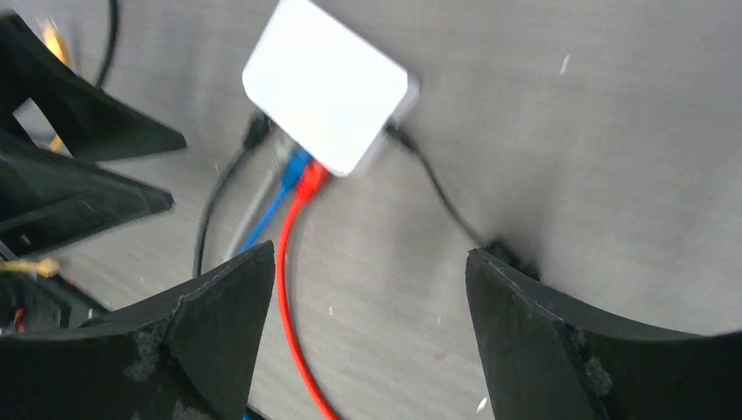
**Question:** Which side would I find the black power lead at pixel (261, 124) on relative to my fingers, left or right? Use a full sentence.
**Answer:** Relative to the gripper, the black power lead at pixel (261, 124) is on the left.

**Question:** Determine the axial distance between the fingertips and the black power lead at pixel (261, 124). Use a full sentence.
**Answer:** The fingertips would draw even with the black power lead at pixel (261, 124) after a forward move of 0.142 m.

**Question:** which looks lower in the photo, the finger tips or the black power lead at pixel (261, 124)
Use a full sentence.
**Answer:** The finger tips are lower in the photo.

